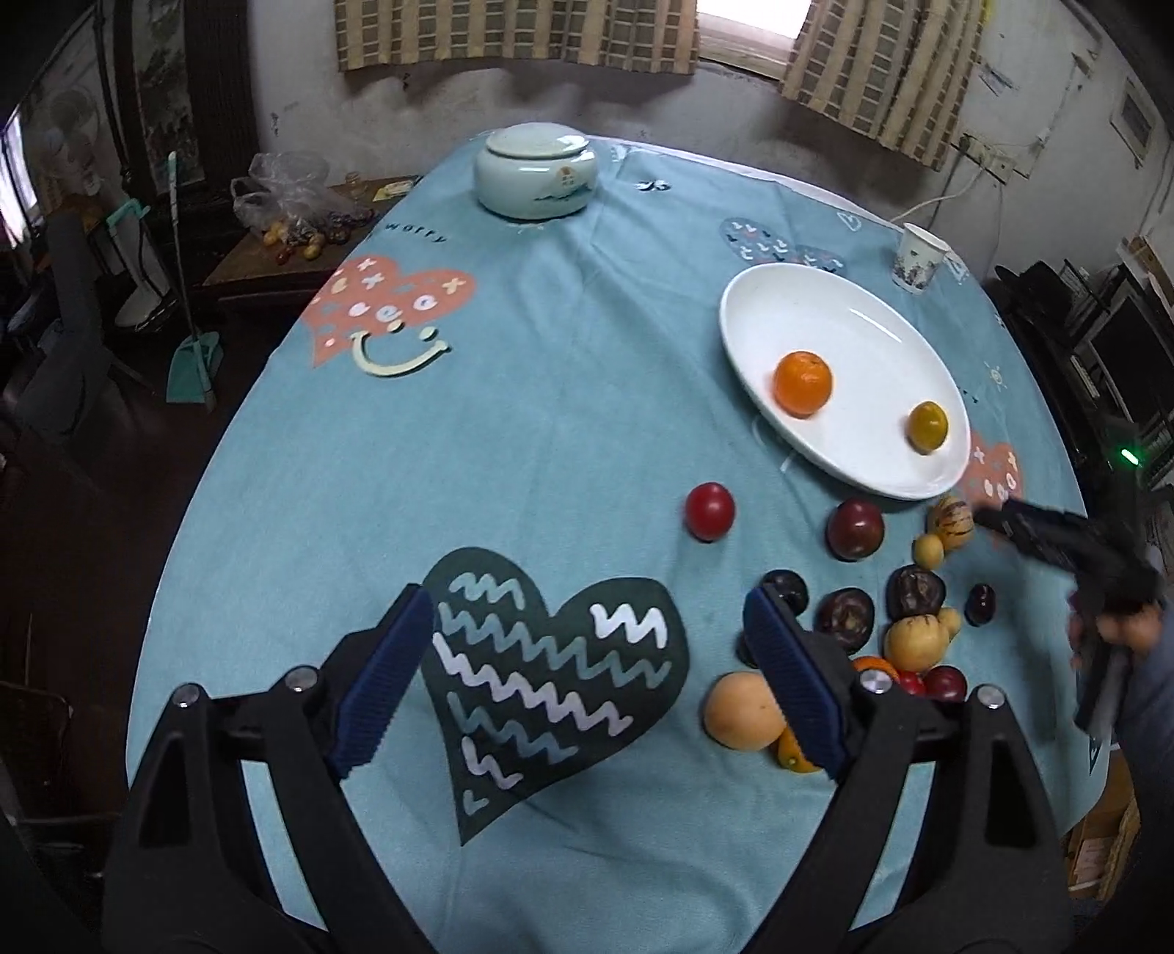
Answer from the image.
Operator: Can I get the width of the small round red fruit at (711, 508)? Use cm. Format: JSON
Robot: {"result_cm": 2.9}
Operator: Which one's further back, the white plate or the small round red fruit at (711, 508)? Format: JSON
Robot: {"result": "white plate"}
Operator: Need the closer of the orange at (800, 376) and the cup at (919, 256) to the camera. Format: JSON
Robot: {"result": "orange"}
